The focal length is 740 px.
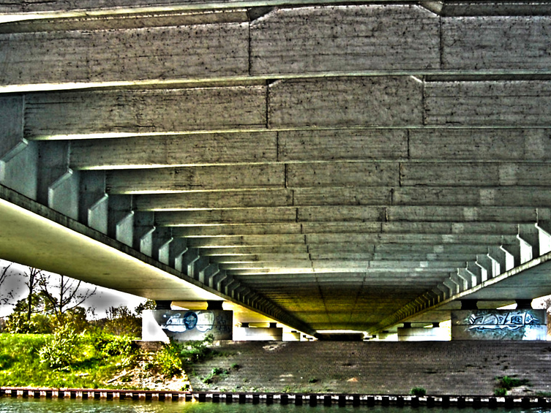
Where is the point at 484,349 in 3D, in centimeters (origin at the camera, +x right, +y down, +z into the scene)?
(1265, 869, 4371)

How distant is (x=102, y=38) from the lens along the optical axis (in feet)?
40.2

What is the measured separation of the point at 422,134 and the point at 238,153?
418 centimetres

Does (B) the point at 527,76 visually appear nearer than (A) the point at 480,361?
Yes

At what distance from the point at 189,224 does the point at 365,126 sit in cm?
1216

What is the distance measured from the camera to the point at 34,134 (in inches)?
614

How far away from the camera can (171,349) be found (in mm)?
44248

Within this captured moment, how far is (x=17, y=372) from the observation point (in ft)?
149

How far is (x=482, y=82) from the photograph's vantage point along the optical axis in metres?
13.9

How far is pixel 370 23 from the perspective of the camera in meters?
11.3

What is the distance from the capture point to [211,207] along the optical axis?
2197 cm

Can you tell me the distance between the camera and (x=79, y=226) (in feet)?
65.1

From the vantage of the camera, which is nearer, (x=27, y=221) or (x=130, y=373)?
(x=27, y=221)

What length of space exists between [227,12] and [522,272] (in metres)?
21.9

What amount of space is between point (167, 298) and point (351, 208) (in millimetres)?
24282

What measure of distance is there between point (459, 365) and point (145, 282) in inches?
723

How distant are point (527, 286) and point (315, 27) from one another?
96.7 ft

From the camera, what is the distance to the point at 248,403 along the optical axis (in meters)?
36.1

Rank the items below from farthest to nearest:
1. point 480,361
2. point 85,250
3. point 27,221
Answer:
1. point 480,361
2. point 85,250
3. point 27,221

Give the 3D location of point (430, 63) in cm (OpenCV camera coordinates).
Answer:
(235, -215, 1124)

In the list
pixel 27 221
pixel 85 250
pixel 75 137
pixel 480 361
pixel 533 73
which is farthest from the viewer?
pixel 480 361

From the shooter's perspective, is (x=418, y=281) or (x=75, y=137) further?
(x=418, y=281)

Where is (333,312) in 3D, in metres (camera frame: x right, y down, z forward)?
(5.38, 9.85, 67.79)
